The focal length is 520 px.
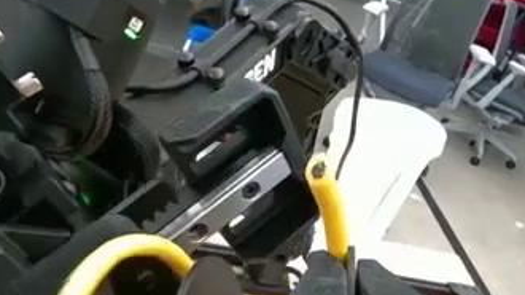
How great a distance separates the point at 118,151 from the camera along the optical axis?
0.236 m

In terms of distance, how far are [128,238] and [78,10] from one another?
103 millimetres

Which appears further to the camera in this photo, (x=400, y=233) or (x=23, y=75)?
(x=400, y=233)

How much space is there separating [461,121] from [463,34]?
116.5 cm

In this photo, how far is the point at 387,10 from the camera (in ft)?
10.958

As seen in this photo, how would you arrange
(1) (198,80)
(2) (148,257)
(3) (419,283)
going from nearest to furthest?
(2) (148,257)
(1) (198,80)
(3) (419,283)

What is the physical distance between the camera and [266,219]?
7.07 inches

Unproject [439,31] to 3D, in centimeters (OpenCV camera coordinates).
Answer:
(100.8, -65.5, 290.6)

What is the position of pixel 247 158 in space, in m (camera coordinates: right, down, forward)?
(-0.005, 0.004, 0.166)

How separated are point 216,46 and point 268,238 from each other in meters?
0.206

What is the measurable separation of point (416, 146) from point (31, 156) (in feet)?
5.834

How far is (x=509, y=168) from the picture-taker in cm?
360.9

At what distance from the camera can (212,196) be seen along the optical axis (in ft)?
0.527

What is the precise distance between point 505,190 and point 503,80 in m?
0.744

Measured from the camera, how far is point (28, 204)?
0.516 feet

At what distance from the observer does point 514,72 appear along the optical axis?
3.378m

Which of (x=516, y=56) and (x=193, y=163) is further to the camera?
(x=516, y=56)

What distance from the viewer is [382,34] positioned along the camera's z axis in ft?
10.186

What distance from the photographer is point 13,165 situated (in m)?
0.152

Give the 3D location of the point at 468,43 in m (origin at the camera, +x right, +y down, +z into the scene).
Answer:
(1.156, -0.577, 2.852)

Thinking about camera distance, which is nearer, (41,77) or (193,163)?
(193,163)

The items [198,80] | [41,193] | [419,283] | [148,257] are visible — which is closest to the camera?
[148,257]

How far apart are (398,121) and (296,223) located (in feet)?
5.961
